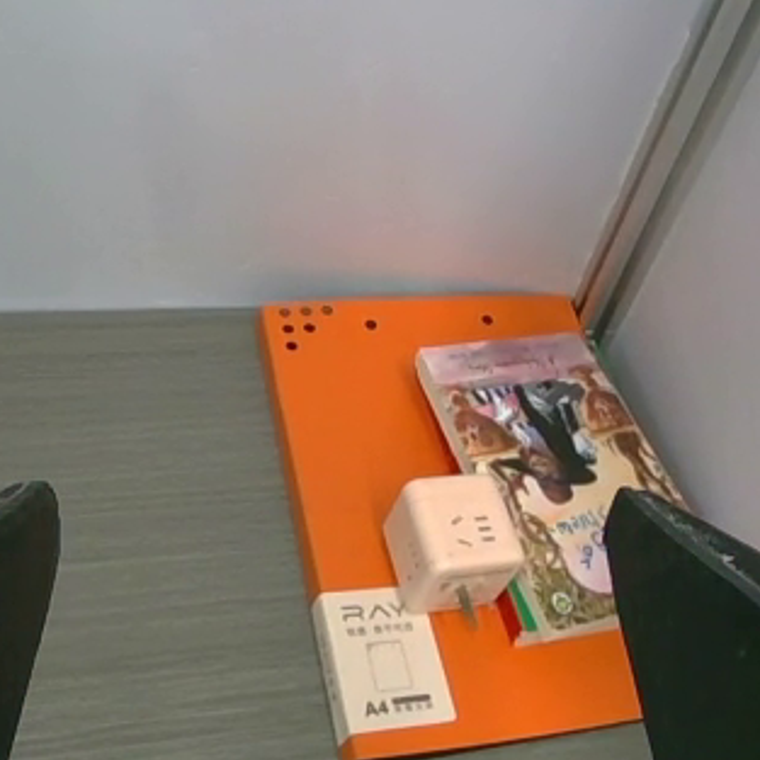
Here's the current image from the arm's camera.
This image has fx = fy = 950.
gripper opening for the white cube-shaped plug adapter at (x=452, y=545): 7.0 cm.
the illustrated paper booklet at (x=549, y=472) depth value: 57.6 cm.
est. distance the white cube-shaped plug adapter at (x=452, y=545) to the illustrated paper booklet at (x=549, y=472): 10.7 cm.
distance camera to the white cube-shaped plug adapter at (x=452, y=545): 50.0 cm.
